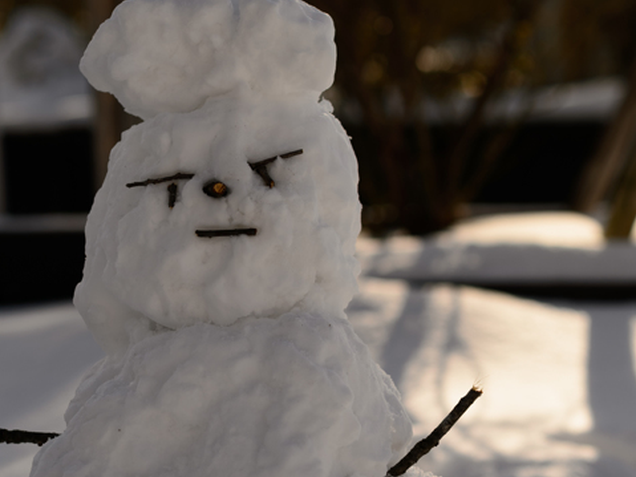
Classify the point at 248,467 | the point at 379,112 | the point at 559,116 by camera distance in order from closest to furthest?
the point at 248,467 → the point at 379,112 → the point at 559,116

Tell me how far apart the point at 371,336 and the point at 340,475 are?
239cm

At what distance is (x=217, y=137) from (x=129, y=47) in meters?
0.17

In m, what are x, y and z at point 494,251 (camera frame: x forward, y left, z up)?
(4.85, -0.80, -0.06)

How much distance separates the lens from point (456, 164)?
626 centimetres

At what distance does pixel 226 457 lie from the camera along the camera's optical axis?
1.45 meters

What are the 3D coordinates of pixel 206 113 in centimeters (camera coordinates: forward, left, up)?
(159, 16, 18)

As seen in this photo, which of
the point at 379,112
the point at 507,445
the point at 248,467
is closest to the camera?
the point at 248,467

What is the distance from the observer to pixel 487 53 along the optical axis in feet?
23.8

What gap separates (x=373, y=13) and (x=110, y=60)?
15.9 ft

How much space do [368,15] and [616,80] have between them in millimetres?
7200

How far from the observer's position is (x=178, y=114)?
1614 millimetres

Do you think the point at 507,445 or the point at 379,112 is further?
the point at 379,112

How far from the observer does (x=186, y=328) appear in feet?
5.10

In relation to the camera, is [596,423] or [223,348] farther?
[596,423]

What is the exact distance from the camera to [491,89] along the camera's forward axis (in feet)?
20.3

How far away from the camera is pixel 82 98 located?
498 inches

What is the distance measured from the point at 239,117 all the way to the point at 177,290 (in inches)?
10.3

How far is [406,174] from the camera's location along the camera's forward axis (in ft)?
19.7

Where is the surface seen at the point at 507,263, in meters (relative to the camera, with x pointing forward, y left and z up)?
(4.78, -0.85, -0.11)

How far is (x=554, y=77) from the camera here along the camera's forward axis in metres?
11.5

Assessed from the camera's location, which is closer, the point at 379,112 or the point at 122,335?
the point at 122,335

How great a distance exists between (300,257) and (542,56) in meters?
6.29
